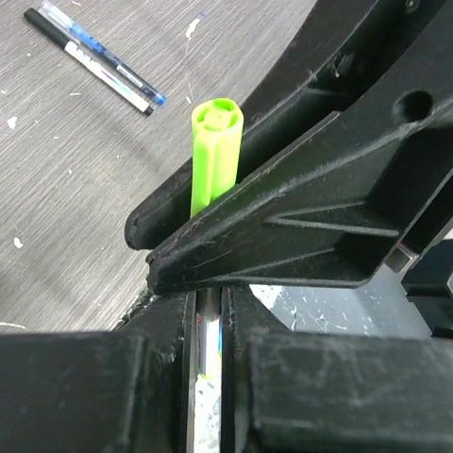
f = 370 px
Prompt: Panning which way, left or right, would bring the blue-printed pen located at (57, 16) through the centre of the view before it exits?
Response: left

Prompt: Trading the positions of the lime-green cap located at (218, 117) and the blue-printed pen located at (57, 16), which of them, the blue-printed pen located at (57, 16) or the lime-green cap located at (218, 117), moves to the left?
Response: the lime-green cap

Prompt: If two balls were rolled at equal speed straight from the camera, one to the lime-green cap located at (218, 117) and one to the blue-printed pen located at (57, 16), which object would be hit first, the blue-printed pen located at (57, 16) or the lime-green cap located at (218, 117)?
Response: the lime-green cap

Prompt: A robot ignoring depth compares the image sizes of the lime-green cap located at (218, 117) and the blue-printed pen located at (57, 16). Would it underestimate or overestimate the true size of the lime-green cap located at (218, 117) relative to the blue-printed pen located at (57, 16)?
Response: overestimate

Prompt: Ranking the objects by how close they appear to the image's bottom edge, closest first, does the lime-green cap located at (218, 117) rank above the blue-printed pen located at (57, 16)?
Response: yes

